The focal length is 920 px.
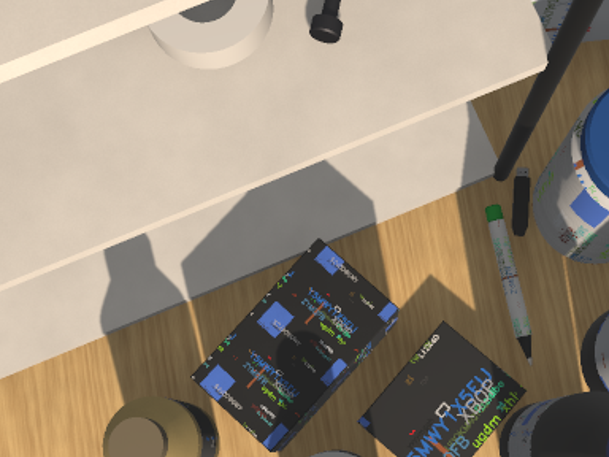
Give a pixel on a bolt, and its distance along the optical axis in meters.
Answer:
(329, 19), 0.439 meters

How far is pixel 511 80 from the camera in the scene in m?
0.446

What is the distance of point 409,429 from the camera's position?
0.567 m

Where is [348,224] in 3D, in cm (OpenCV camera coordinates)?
(3.0, -0.2, 62.1)

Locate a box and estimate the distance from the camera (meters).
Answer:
(441, 407), 0.569 meters

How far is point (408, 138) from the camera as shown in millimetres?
632

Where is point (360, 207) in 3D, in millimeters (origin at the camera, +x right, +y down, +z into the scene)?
(38, -14, 623)

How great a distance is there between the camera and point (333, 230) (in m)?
0.621

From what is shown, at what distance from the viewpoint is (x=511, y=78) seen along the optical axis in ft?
1.457

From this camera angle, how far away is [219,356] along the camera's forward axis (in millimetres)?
540

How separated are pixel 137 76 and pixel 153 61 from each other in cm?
1.1

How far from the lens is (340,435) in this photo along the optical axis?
598 millimetres

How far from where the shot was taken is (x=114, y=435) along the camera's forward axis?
1.628 ft
